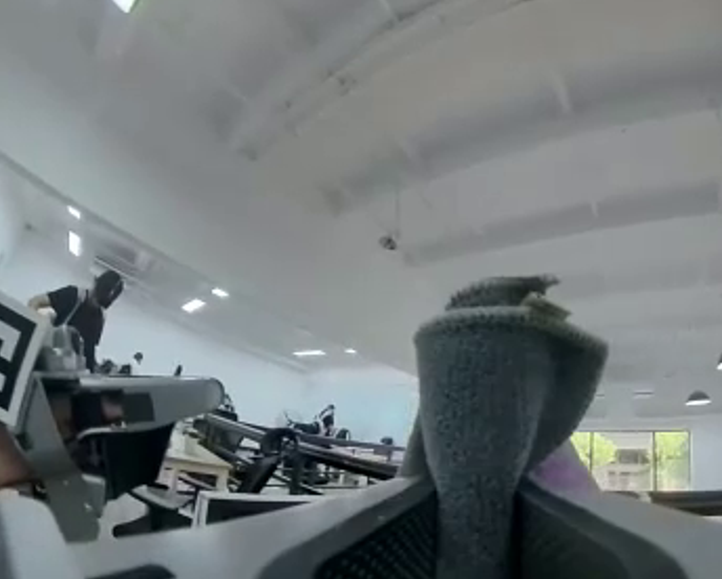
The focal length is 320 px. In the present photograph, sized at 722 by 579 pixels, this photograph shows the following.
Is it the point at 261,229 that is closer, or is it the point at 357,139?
the point at 357,139

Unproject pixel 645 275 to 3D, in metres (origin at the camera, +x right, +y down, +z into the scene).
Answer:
(3.620, -0.276, 3.004)

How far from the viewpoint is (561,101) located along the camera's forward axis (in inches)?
76.62

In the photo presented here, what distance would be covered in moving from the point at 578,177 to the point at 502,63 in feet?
4.487

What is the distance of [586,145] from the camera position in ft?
7.141

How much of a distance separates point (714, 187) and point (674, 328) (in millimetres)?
2850

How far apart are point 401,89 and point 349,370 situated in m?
5.576

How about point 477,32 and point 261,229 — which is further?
point 261,229

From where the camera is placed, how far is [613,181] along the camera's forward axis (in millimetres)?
2342

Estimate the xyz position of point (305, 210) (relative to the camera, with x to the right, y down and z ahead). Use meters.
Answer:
(-0.680, -0.934, 3.927)

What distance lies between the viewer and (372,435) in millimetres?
5975

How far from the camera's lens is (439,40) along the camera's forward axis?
1.793 m

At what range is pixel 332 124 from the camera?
9.258ft

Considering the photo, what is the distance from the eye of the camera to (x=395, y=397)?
6.219 m

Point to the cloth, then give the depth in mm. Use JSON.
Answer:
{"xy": [496, 447], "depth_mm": 79}

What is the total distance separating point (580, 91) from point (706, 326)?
178.95 inches

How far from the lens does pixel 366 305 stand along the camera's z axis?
4746 mm
